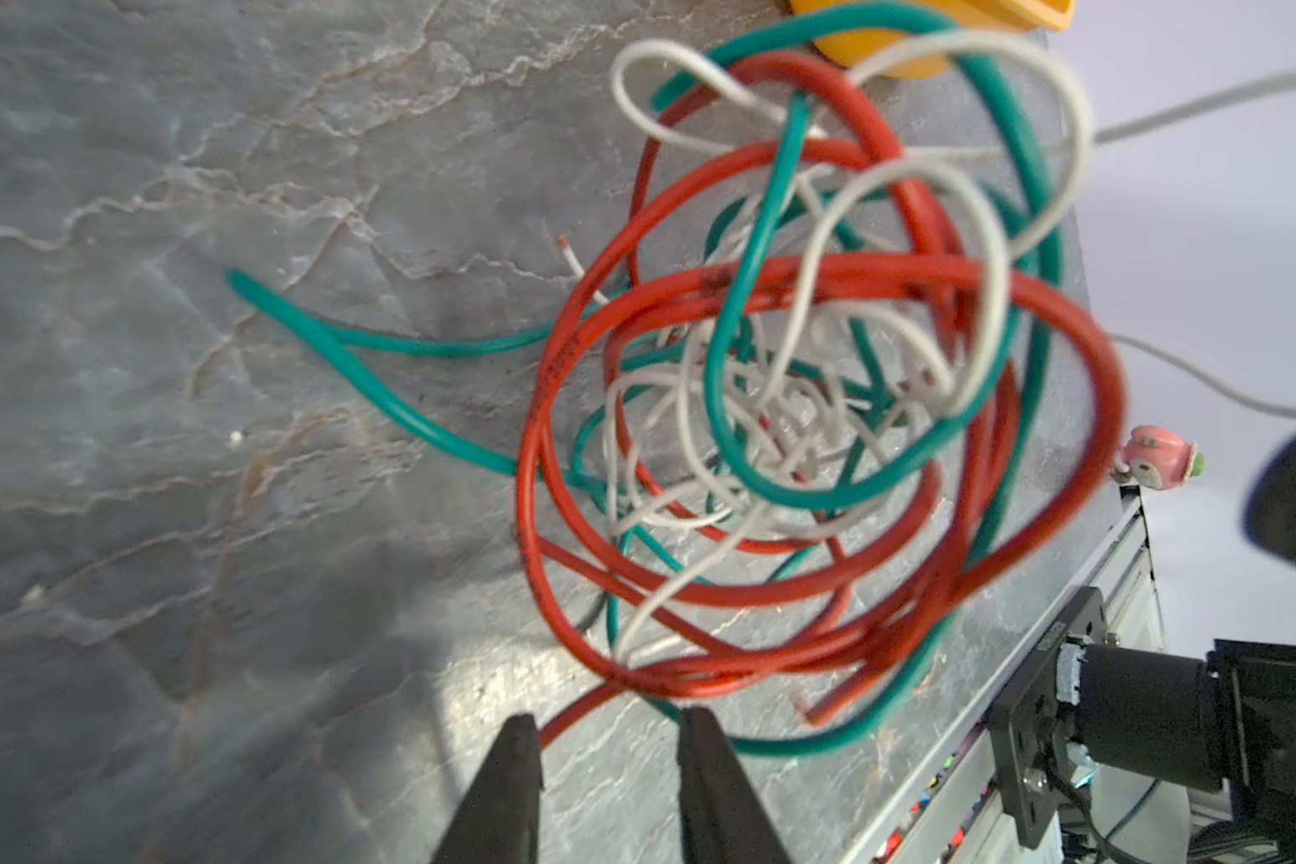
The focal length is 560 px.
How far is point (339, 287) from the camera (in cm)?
11.5
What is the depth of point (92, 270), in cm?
9.2
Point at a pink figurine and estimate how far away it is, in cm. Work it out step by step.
Position in the image: (1158, 459)
Edges: (1155, 489), (1164, 429)
Size in pixels = √((1164 − 1155)² + (489 − 429)²) = 61 px
True size ≈ 4.2 cm
Depth = focal length × true size / size in pixels = 560 × 4.2 / 61 = 38.6 cm
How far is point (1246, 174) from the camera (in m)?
0.449
